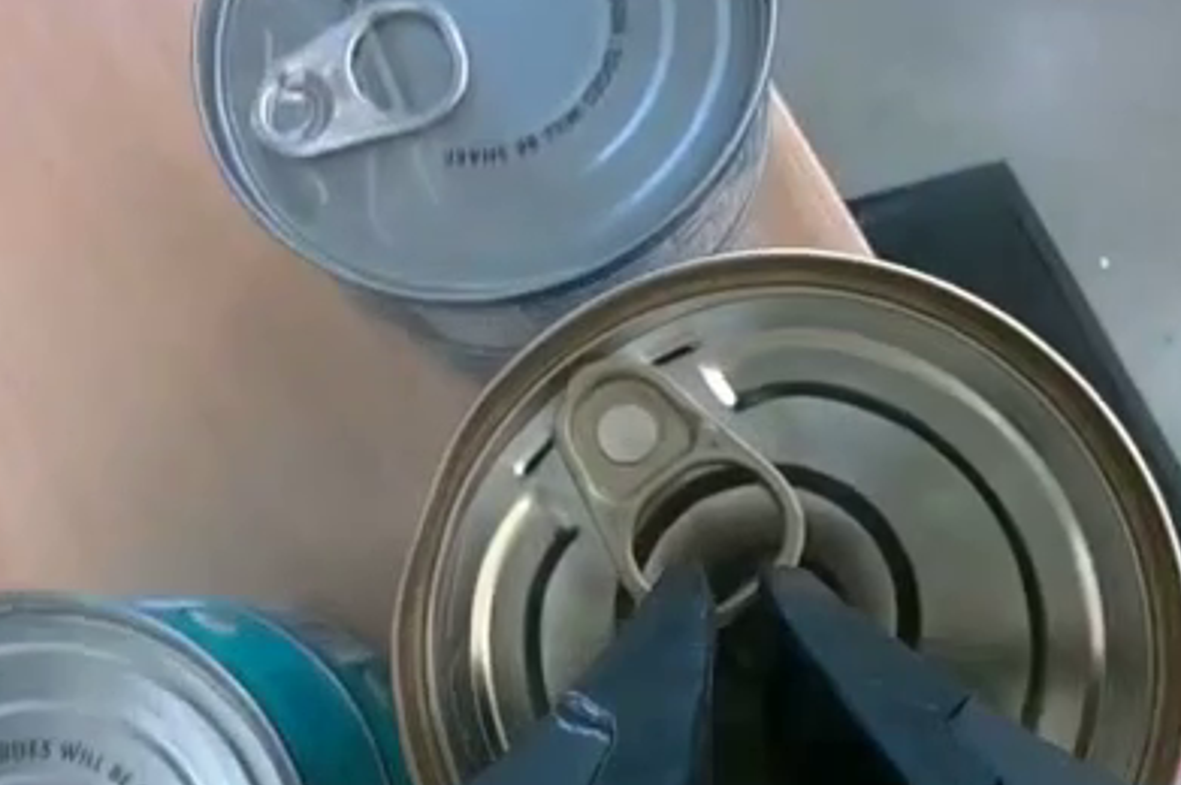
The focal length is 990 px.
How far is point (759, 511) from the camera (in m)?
0.11
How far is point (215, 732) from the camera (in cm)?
12.7
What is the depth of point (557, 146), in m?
0.14
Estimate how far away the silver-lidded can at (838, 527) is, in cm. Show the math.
Physical size ≈ 8.2 cm
Endpoints: (422, 533), (1171, 524)
Size in the image = √((1171 − 422)² + (533 − 524)²) = 749 px
Distance from the camera = focal length × physical size ÷ size in the image = 990 × 8.2 ÷ 749 = 10.8 cm
